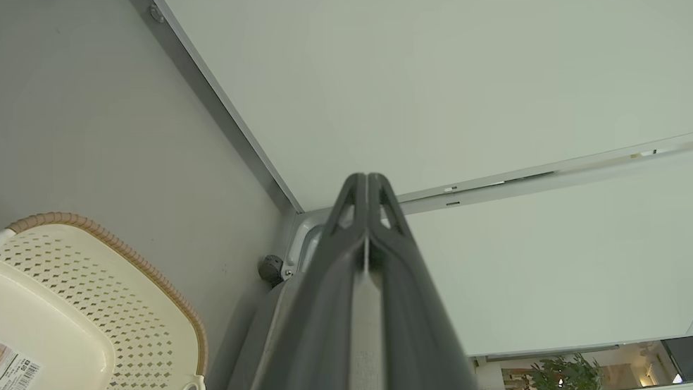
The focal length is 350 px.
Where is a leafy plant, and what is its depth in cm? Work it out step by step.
Location: (564, 374)
Edge pixels: (530, 379), (600, 371)
Size in the image = sqrt((600 - 530)^2 + (379 - 371)^2) = 70 px
True size ≈ 81.5 cm
Distance = focal length * true size / size in the image = 350 * 81.5 / 70 = 407.5 cm
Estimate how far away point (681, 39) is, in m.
0.589
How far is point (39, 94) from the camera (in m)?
0.459
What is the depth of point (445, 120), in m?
0.741
